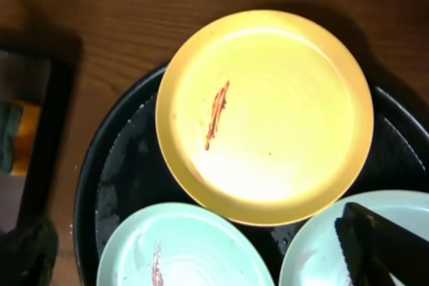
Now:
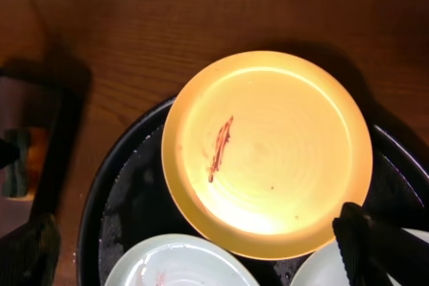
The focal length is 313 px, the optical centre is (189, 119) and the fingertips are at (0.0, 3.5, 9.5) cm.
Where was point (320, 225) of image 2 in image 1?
[318, 190]
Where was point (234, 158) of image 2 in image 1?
[231, 125]
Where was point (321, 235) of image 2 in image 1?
[320, 200]
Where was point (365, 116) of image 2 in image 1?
[367, 78]
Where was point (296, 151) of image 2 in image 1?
[294, 116]
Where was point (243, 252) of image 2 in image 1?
[240, 219]
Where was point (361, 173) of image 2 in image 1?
[361, 137]
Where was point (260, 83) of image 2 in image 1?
[257, 46]
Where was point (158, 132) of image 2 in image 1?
[152, 101]
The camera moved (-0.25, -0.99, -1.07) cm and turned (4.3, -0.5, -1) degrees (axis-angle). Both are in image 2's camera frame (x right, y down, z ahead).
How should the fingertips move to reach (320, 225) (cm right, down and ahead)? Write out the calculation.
Same point in image 1: (318, 190)
Lens distortion: small
Corrected for the turn = (318, 190) rotated by (-4.3, 0.5, 1) degrees = (322, 218)
Shift in y = 218 - 225 = -7 px, too small to triangulate
Depth ≈ 26.9 cm
Right of the camera = (x - centre x) × depth / focal length = (320 - 189) × 26.9 / 313 = 11.3 cm
Down from the camera = (y - centre y) × depth / focal length = (225 - 119) × 26.9 / 313 = 9.1 cm
From the fingertips = (right, down, depth) - fingertips = (11.3, 9.1, 26.9) - (0.0, 3.5, 9.5) = (11.3, 5.6, 17.4) cm
Between the fingers? no
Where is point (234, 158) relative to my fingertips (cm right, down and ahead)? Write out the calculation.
Same point in image 1: (231, 125)
Lens distortion: small
Corrected for the turn = (231, 125) rotated by (-4.3, 0.5, 1) degrees = (234, 149)
Shift in y = 149 - 158 = -9 px, too small to triangulate
Depth ≈ 30.7 cm
Right of the camera = (x - centre x) × depth / focal length = (234 - 189) × 30.7 / 313 = 4.4 cm
Down from the camera = (y - centre y) × depth / focal length = (158 - 119) × 30.7 / 313 = 3.8 cm
From the fingertips = (right, down, depth) - fingertips = (4.4, 3.8, 30.7) - (0.0, 3.5, 9.5) = (4.4, 0.3, 21.2) cm
Between the fingers? no
